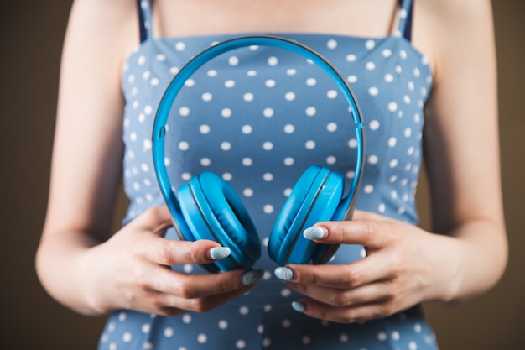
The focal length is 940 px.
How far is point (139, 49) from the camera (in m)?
0.930
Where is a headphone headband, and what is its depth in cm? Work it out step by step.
Position in the image: (220, 50)
Edges: (155, 116), (356, 104)
Apparent span = √((356 − 155)² + (116 − 104)²) = 201 px
Physical span ≈ 16.0 cm
Depth = focal length × physical span ÷ apparent span = 940 × 16.0 ÷ 201 = 74.8 cm
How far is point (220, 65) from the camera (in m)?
0.896
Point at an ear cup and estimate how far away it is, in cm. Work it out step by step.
Position in the image: (305, 215)
Edges: (279, 263), (329, 169)
Apparent span = √((329 − 279)² + (263 − 169)²) = 106 px
Physical span ≈ 8.3 cm
Depth = focal length × physical span ÷ apparent span = 940 × 8.3 ÷ 106 = 73.6 cm
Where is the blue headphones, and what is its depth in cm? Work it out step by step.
Position in the image: (227, 208)
Edges: (197, 55), (294, 262)
Apparent span = √((294 − 197)² + (262 − 55)²) = 229 px
Physical span ≈ 17.8 cm
Depth = focal length × physical span ÷ apparent span = 940 × 17.8 ÷ 229 = 73.1 cm
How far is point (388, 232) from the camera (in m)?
0.764
